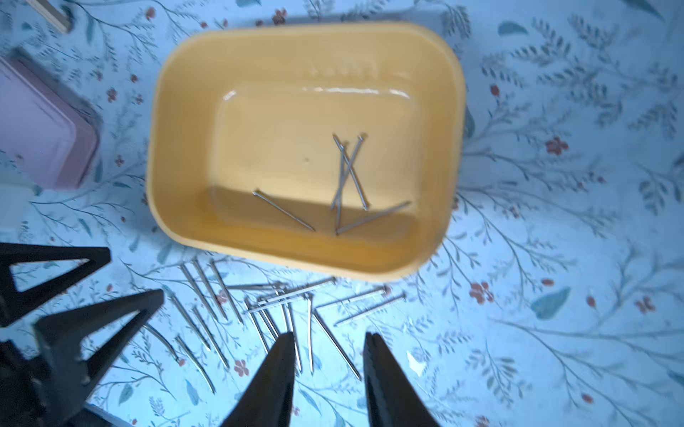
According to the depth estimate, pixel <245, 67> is 234 mm from the camera.
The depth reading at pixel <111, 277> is 302 mm.
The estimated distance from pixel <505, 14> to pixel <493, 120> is 86 mm.
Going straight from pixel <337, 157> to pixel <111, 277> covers 318 mm.
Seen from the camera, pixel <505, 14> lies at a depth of 207 mm.
